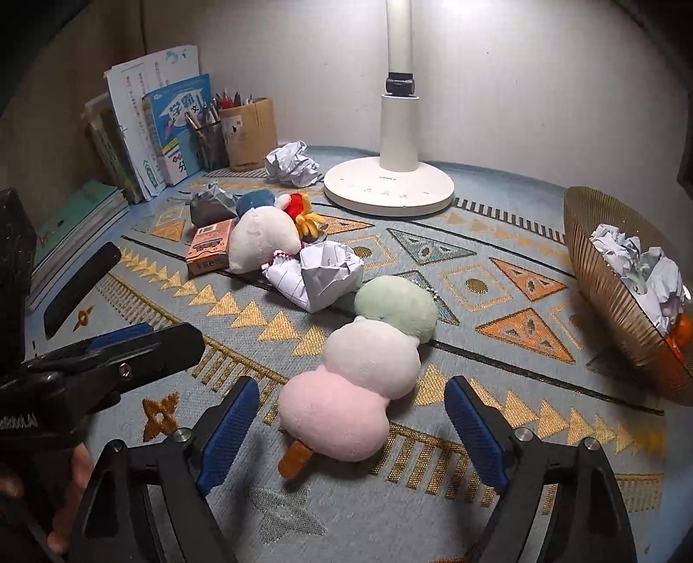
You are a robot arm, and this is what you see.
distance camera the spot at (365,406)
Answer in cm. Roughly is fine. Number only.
11
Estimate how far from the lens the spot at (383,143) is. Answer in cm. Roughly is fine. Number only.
29
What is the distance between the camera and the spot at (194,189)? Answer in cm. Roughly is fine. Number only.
37
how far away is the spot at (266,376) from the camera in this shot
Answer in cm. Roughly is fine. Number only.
15
